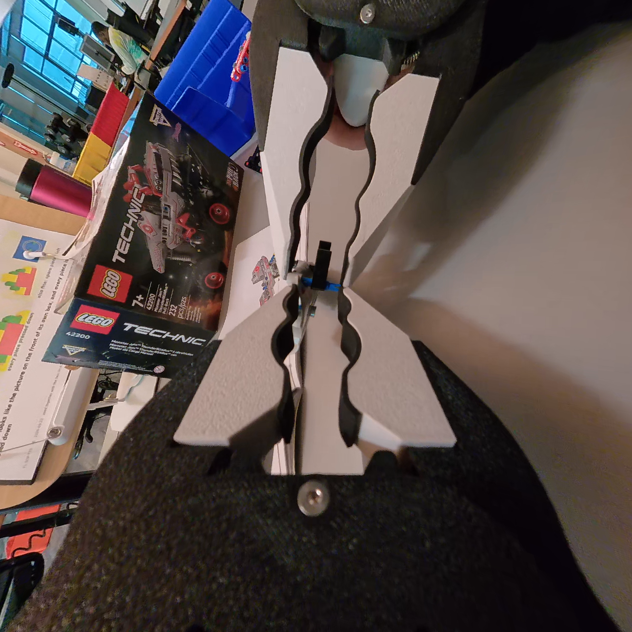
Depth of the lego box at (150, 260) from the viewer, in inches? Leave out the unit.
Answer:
11.3
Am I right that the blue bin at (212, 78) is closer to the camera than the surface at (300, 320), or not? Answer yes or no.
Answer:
no
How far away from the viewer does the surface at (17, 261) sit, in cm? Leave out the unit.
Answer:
32.0
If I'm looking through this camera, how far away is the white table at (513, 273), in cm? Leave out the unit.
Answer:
14.9
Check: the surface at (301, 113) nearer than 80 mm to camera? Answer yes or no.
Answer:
no
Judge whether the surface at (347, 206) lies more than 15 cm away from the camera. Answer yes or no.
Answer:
yes
